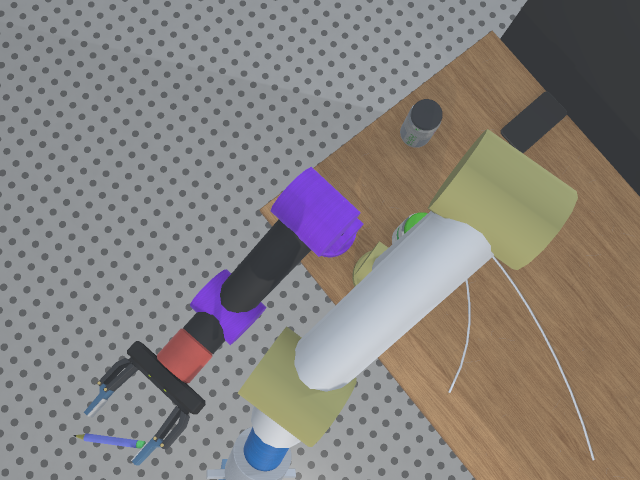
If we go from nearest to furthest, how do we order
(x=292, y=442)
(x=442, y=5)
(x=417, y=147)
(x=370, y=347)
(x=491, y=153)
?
(x=491, y=153) < (x=370, y=347) < (x=292, y=442) < (x=417, y=147) < (x=442, y=5)

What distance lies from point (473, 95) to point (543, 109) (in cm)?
15.4

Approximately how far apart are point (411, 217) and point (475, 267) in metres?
0.596

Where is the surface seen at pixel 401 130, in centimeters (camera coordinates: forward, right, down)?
(123.1, 17.2, -23.1)

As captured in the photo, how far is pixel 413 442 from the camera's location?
2.006 metres

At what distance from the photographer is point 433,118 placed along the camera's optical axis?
113.7 centimetres

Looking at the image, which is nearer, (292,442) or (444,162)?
(292,442)

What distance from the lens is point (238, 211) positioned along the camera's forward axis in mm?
2104

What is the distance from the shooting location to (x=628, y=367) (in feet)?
3.925

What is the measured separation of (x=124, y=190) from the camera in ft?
6.879

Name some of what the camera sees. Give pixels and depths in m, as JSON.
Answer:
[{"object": "jar", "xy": [421, 123], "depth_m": 1.134}, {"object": "pen", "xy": [111, 440], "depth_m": 0.852}]

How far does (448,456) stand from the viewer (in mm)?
2004

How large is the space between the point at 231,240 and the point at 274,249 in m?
1.319

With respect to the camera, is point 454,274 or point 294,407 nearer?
point 454,274

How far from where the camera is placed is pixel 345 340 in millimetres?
528

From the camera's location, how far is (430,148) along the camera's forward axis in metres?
1.250

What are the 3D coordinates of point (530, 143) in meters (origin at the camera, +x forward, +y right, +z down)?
(1.254, 0.453, -0.208)

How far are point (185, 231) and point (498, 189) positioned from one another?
1746 mm
